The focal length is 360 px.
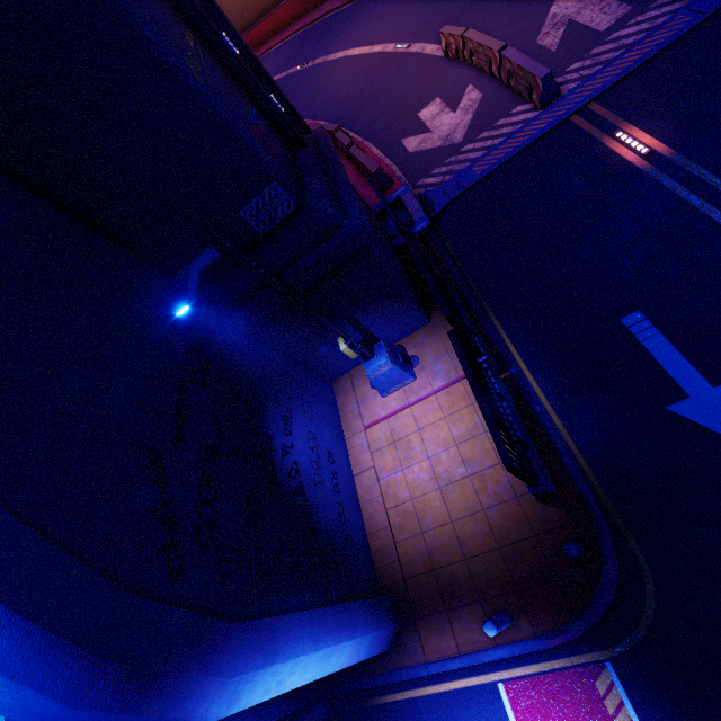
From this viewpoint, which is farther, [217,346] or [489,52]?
[489,52]

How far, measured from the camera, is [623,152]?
28.7 ft

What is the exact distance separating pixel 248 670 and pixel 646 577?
6.01m

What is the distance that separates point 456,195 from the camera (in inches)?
441

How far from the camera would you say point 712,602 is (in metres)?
5.21

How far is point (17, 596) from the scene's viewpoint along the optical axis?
9.97 feet

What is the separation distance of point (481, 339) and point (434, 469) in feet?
10.3

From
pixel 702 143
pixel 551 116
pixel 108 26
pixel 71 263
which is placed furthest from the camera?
pixel 551 116

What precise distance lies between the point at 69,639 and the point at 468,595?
20.1ft

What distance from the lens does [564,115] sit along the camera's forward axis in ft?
33.1

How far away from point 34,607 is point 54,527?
84 cm

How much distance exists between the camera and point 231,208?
6492mm

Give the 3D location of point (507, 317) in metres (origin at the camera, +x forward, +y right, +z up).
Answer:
(8.73, 3.56, 1.05)

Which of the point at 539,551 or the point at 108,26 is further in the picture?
the point at 539,551

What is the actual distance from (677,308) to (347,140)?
12.7 metres

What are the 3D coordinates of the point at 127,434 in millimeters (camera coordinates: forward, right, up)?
(4855, -3133, -994)

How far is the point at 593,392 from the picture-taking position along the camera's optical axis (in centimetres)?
710

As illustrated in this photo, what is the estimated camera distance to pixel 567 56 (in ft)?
36.2

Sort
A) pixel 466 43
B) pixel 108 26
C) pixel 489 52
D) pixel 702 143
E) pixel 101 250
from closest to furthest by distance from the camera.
pixel 108 26 → pixel 101 250 → pixel 702 143 → pixel 489 52 → pixel 466 43

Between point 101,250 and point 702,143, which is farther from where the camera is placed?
point 702,143

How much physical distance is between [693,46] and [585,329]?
7912 mm

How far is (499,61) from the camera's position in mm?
11891

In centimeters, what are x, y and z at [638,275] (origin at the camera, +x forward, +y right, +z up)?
(749, 577, 177)
